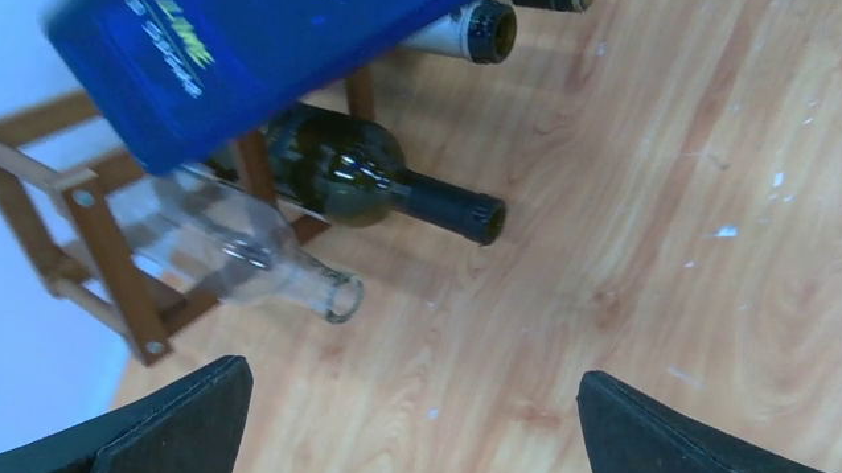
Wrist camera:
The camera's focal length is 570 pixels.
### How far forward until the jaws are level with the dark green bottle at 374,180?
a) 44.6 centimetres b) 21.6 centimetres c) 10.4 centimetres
b

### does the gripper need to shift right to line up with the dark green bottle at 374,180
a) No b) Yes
a

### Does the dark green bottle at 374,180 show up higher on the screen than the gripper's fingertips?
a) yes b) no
a

